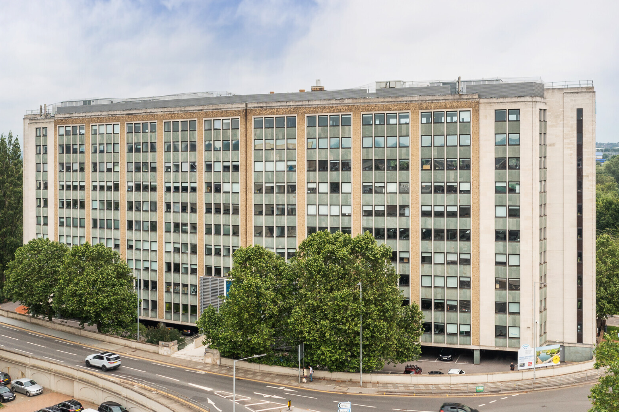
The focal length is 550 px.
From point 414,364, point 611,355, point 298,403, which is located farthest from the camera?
point 414,364

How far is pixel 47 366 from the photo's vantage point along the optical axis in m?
64.3

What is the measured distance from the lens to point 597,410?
113 feet

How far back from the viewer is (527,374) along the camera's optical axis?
64.4 m

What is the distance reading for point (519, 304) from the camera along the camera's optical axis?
69942mm

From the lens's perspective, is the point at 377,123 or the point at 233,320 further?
the point at 377,123

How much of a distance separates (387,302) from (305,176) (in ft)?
85.1

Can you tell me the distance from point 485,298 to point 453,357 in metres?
9.62

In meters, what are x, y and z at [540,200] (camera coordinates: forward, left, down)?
(70.17, -29.78, -0.72)

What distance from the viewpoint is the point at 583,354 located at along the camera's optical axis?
7083cm

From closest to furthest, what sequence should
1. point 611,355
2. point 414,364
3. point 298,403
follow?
1. point 611,355
2. point 298,403
3. point 414,364

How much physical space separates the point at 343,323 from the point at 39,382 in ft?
119

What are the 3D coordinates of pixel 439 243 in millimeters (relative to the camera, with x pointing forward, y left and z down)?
(73065, -17391, 5018)

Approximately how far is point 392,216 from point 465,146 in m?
13.4

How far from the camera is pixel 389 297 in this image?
200ft

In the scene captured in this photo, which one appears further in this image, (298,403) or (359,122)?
(359,122)

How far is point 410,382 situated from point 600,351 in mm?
27757

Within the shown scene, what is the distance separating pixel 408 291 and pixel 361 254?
50.3 feet

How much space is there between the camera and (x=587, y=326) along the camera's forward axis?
235 ft

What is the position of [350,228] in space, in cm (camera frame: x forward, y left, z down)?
(7726, -572, 316)

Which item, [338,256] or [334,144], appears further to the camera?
[334,144]

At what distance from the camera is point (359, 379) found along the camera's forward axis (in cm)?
6291

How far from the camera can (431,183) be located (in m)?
73.5
